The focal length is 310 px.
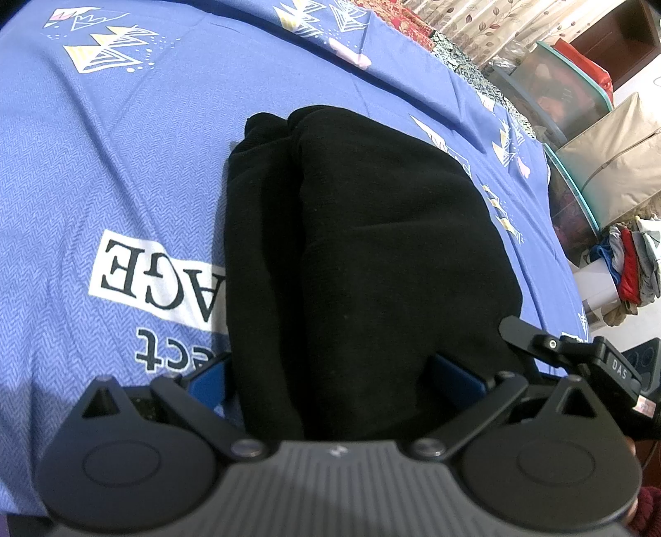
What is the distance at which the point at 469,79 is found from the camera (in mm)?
587

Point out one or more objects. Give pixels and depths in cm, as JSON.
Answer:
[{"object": "blue printed bedsheet", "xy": [124, 165], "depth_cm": 13.2}]

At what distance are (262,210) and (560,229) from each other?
0.93 meters

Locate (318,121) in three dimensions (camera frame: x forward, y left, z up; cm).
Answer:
(15.1, 1.0, 9.1)

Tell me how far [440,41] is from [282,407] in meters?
0.95

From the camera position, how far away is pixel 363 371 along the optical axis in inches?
4.55

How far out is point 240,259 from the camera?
137 mm

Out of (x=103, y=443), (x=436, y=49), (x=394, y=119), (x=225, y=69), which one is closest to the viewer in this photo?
(x=103, y=443)

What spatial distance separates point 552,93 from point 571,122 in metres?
0.17

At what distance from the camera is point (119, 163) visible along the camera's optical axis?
0.13 metres

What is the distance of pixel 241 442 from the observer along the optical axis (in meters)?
0.06

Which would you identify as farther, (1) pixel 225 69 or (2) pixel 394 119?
(2) pixel 394 119

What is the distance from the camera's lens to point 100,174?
0.398 feet

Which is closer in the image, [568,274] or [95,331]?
[95,331]

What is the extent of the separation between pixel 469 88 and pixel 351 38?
0.34 m

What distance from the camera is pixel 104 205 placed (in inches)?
4.67

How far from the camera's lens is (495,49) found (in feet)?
3.02

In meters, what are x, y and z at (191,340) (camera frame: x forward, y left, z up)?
(0.126, 0.065, -0.023)
